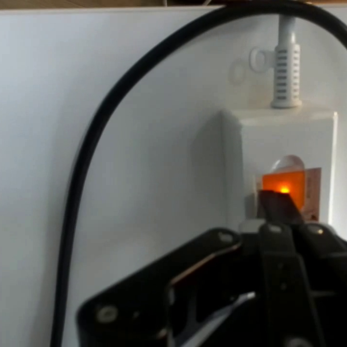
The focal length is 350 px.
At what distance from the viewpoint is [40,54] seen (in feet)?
0.58

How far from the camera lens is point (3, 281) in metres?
0.22

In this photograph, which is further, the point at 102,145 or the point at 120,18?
the point at 102,145

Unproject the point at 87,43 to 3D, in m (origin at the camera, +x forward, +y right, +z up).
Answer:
(0.176, -0.041, 0.063)

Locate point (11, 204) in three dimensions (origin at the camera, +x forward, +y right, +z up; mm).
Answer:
(205, -88, -17)

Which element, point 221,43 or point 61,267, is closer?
point 221,43

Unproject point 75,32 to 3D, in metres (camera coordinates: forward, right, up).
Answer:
(0.175, -0.046, 0.067)

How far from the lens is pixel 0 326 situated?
23.3cm

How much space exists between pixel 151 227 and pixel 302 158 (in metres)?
0.10

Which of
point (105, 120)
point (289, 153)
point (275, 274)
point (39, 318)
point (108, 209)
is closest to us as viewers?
point (275, 274)

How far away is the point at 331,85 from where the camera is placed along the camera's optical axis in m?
0.18

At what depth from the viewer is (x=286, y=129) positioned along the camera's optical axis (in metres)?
0.16

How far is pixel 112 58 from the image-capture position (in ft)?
0.58

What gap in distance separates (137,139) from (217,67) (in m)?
0.06

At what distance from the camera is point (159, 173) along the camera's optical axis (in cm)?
19.9

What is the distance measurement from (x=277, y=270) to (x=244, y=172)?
7.5 cm

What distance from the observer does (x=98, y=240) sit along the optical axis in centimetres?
21.2

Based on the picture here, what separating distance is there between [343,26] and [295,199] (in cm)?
8.1

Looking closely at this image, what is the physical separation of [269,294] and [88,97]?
138 millimetres

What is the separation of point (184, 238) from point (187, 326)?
110 mm

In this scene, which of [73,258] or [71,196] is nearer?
[71,196]

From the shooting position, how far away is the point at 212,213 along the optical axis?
208 mm

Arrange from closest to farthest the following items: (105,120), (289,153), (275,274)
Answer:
(275,274), (289,153), (105,120)
